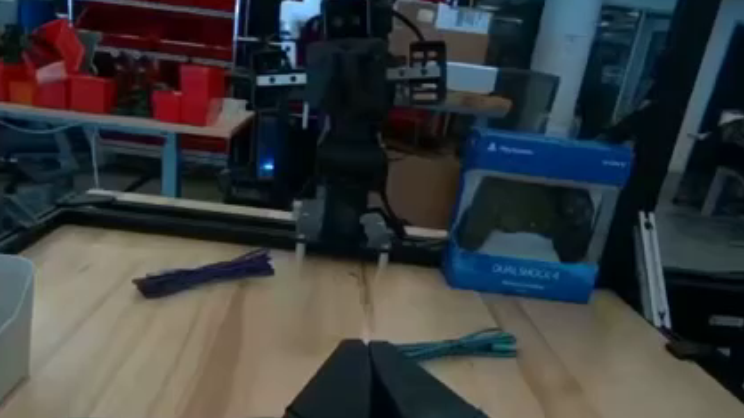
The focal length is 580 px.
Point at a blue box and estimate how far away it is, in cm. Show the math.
Position in the image: (543, 182)
Edge pixels: (525, 294), (549, 138)
Span in the image = √((549 − 525)² + (294 − 138)²) = 158 px
True span ≈ 18.8 cm
Depth = focal length × true span ÷ span in the image = 580 × 18.8 ÷ 158 = 69.0 cm
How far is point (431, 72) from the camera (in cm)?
54.1
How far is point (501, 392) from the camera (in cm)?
48.9
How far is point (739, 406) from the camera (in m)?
0.517
